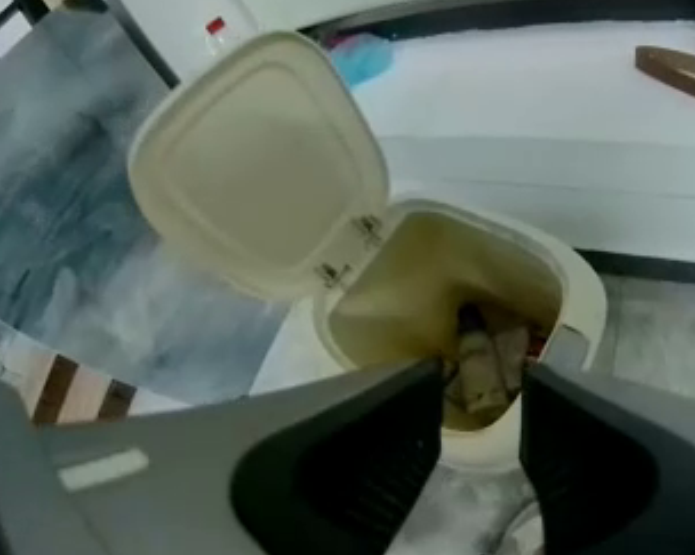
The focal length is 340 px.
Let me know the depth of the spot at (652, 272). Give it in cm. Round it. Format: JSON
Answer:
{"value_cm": 49}
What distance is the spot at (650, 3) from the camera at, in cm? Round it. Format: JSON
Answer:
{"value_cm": 28}
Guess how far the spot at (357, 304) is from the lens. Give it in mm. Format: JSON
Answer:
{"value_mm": 415}
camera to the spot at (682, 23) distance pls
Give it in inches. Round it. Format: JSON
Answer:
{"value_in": 10}
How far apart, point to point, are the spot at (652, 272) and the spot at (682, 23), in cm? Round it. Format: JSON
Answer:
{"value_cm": 47}
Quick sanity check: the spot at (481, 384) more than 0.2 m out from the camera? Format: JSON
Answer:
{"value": true}
